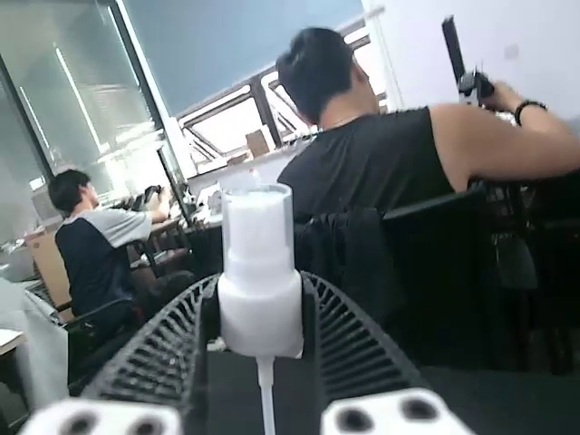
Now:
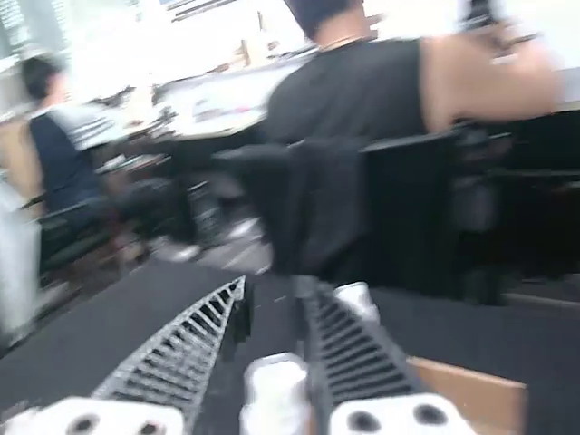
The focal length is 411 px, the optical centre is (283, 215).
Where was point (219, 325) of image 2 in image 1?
on the gripper
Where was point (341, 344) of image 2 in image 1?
on the gripper
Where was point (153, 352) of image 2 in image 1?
on the gripper
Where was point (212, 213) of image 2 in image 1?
hidden
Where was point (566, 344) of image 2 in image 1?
out of view
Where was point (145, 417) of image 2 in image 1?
on the gripper
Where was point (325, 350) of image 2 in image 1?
on the gripper
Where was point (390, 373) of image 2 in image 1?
on the gripper
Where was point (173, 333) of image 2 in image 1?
on the gripper
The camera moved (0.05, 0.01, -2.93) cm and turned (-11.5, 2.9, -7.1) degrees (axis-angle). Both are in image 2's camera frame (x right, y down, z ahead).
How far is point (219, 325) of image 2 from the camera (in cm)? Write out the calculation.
In image 1: it moves with the camera, so can't triangulate
Depth ≈ 10.3 cm
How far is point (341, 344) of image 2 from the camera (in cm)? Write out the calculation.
In image 1: it moves with the camera, so can't triangulate
Depth ≈ 9.5 cm
